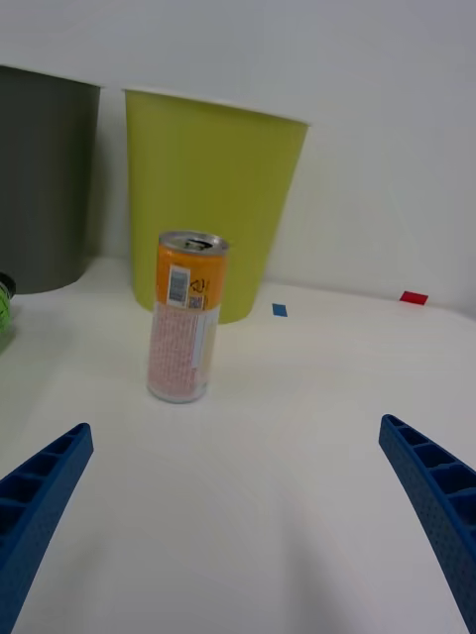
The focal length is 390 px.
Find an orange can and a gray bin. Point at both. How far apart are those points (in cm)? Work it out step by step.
Orange can: pixel (190, 275), depth: about 26.9 cm
Gray bin: pixel (47, 144), depth: about 38.3 cm
Offset in the image plane: about 21.3 cm
Depth offset = 38.3 - 26.9 = 11.4 cm
Distance = sqrt(offset in the image plane^2 + depth offset^2) = sqrt(21.3^2 + 11.4^2) = 24.2 cm
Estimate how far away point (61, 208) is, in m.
0.432
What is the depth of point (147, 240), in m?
0.422
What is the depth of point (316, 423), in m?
0.333
